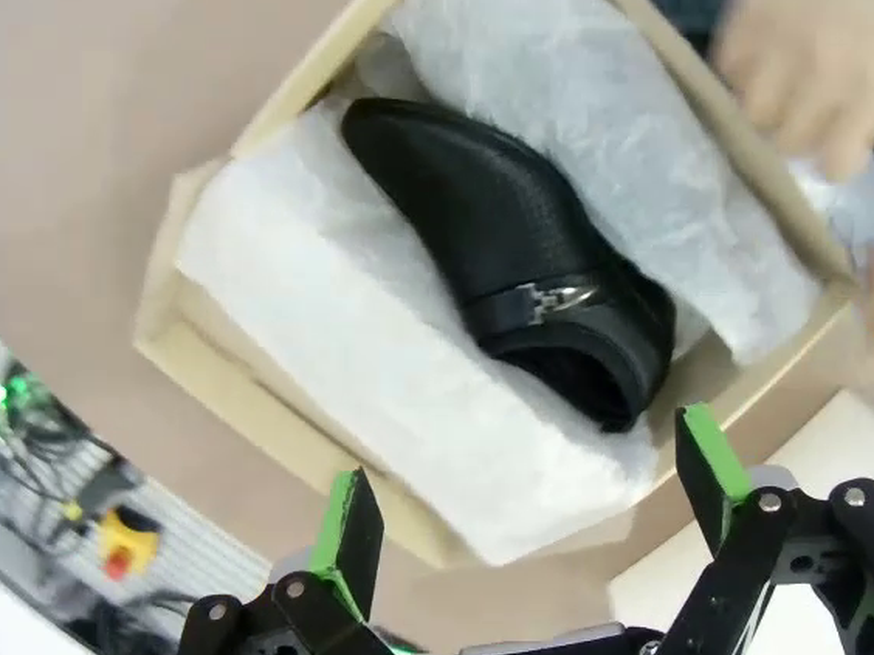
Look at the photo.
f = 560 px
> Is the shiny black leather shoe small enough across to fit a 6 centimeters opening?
no
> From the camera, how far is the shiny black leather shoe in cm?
In camera coordinates, the shiny black leather shoe has a depth of 33 centimeters.
